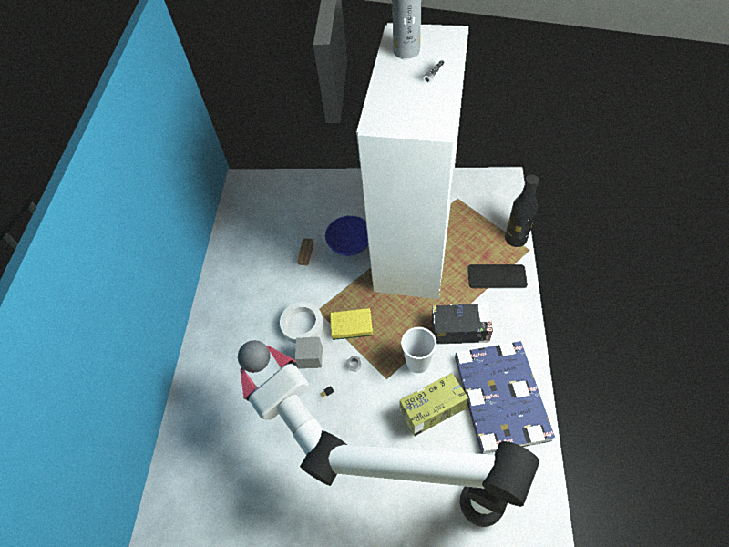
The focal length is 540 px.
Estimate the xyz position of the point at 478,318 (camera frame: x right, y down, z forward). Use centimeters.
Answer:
(26.9, 10.6, 127.5)

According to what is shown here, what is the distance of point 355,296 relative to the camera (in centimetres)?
140.5

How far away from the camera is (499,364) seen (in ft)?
4.099

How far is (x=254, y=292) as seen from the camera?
143.4 cm

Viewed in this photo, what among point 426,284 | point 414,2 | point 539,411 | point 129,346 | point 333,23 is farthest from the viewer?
point 333,23

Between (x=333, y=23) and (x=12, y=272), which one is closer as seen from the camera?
(x=12, y=272)

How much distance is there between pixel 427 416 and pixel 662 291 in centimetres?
153.2

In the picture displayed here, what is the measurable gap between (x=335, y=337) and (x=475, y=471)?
1.799 feet

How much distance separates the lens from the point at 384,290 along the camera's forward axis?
1.395 meters

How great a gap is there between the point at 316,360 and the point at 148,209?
1.651 ft

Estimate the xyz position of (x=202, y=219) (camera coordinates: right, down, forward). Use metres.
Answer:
(-0.444, -0.149, 1.489)

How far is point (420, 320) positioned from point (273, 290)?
0.394 metres

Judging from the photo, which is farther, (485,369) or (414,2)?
(485,369)

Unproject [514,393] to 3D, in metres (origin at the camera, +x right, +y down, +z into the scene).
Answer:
(0.334, 0.267, 1.209)

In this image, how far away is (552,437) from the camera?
115.2 cm

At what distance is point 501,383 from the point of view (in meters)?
1.224

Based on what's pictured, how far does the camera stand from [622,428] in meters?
1.925

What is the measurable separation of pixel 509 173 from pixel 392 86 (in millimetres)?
686

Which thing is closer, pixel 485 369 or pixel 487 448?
pixel 487 448

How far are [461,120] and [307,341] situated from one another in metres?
1.932

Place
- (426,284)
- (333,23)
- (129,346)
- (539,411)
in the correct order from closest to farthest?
1. (129,346)
2. (539,411)
3. (426,284)
4. (333,23)

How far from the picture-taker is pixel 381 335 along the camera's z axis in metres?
1.340

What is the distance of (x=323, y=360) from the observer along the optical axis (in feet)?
4.311
